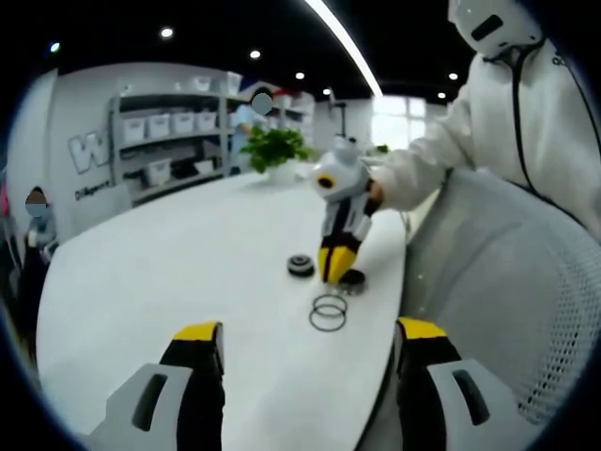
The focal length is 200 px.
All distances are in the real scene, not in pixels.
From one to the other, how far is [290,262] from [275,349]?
0.469 ft

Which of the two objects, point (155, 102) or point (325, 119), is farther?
point (325, 119)

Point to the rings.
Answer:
(328,313)

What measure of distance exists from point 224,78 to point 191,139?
1008mm

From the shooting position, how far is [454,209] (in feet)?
0.819

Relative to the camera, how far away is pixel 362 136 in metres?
4.425

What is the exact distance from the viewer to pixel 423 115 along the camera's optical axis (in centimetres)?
358.5

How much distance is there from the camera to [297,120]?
3.972 meters

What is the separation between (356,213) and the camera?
0.865ft

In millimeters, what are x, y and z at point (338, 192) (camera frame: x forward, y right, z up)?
(279, 48, 54)

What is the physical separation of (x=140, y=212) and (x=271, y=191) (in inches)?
24.75

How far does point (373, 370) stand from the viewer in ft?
0.493

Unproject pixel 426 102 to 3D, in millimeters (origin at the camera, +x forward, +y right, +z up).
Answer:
(3444, 2961, 3079)

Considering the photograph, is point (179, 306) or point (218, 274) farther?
point (218, 274)

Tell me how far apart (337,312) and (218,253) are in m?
0.256

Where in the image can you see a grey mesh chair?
(498, 283)

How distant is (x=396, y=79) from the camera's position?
10.382 ft

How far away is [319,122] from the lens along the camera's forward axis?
458.0cm

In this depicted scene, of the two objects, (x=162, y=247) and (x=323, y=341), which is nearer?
(x=323, y=341)

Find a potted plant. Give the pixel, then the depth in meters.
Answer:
(277,151), 0.878 meters
